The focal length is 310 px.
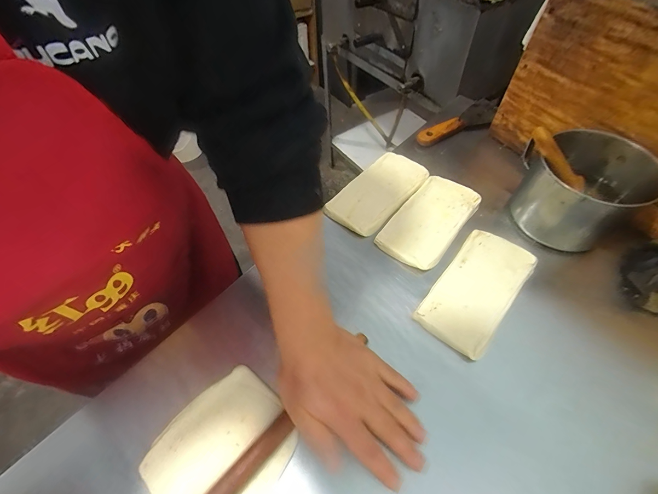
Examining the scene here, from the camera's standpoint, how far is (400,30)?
0.891m

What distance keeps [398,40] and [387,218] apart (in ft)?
2.365

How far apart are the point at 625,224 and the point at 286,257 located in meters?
0.530

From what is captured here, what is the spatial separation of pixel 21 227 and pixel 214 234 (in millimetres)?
427

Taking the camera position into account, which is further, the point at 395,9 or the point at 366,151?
the point at 366,151

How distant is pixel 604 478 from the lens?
0.989 ft

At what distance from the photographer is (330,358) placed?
30.8 cm

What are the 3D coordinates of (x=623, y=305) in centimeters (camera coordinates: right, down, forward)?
(39.2, 7.8, 41.4)

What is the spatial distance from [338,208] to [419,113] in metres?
1.440

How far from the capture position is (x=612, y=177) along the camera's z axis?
0.444 m

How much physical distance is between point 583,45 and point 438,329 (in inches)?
17.29

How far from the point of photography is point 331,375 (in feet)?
0.991

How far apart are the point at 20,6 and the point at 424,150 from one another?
1.836 feet

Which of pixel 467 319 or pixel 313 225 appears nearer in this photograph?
pixel 313 225

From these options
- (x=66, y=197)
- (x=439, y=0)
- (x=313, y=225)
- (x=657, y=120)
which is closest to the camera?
(x=66, y=197)

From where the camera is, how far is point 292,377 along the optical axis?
0.301m

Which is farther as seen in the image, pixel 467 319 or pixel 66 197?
pixel 467 319

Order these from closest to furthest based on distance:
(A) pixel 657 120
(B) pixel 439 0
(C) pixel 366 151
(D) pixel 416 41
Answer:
1. (A) pixel 657 120
2. (B) pixel 439 0
3. (D) pixel 416 41
4. (C) pixel 366 151

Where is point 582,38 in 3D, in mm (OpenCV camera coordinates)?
(342, -281, 419)

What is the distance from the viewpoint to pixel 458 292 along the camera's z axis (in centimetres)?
40.3

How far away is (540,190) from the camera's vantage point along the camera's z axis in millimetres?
424

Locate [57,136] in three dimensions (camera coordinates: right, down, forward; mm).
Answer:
(-150, -61, 172)

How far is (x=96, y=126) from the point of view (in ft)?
0.607
